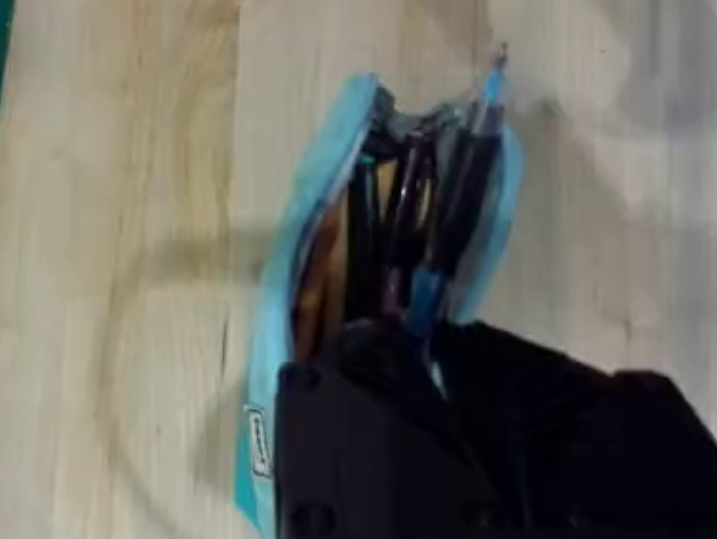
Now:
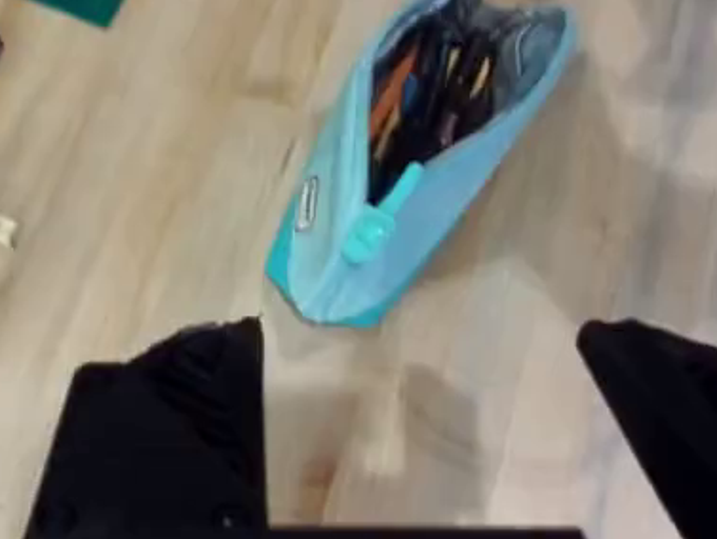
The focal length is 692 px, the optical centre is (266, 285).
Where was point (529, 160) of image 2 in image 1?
[512, 263]
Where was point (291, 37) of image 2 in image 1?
[186, 192]
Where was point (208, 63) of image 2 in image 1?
[101, 258]
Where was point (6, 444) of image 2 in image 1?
out of view
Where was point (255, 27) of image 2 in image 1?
[141, 194]
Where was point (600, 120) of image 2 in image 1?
[588, 182]
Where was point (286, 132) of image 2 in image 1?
[213, 316]
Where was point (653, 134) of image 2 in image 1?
[661, 179]
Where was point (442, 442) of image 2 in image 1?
out of view
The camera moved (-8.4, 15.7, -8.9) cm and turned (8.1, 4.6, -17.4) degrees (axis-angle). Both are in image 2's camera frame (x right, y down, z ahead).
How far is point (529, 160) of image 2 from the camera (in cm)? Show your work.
Same point in image 1: (512, 263)
Lens distortion: small
Without the rotation = (512, 263) rotated by (-8.1, -4.6, 17.4) degrees = (435, 425)
Shift in y = 425 - 160 = 265 px
Pixels from centre = 425 - 285 = 140 px
Depth = (focal length · move down - pixels from centre · move ahead) / shift = (692 · 15.7 - 140 · (-8.9)) / 265 = (10864.4 - (-1246)) / 265 = 12110.4 / 265 = 45.7 cm
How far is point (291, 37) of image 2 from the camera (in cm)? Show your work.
Same point in image 1: (186, 192)
Lens distortion: small
Without the rotation = (186, 192) rotated by (-8.1, -4.6, 17.4) degrees = (148, 260)
Shift in y = 260 - 37 = 223 px
Pixels from centre = 260 - 285 = -25 px
Depth = (focal length · move down - pixels from centre · move ahead) / shift = (692 · 15.7 - (-25) · (-8.9)) / 223 = (10864.4 - 222.5) / 223 = 10641.9 / 223 = 47.7 cm
